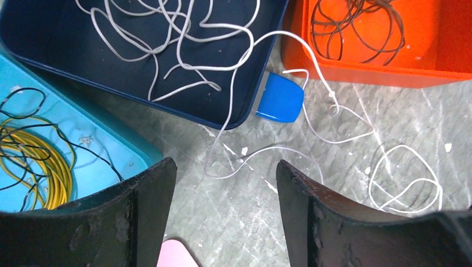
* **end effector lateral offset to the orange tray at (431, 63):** 22.8 cm to the right
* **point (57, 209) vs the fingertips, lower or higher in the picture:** lower
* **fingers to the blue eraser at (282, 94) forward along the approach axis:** 9.2 cm
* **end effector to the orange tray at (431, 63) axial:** 15.5 cm
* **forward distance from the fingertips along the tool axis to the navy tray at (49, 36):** 11.5 cm
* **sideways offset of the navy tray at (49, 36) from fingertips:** 15.7 cm to the left
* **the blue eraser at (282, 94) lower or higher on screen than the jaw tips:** higher
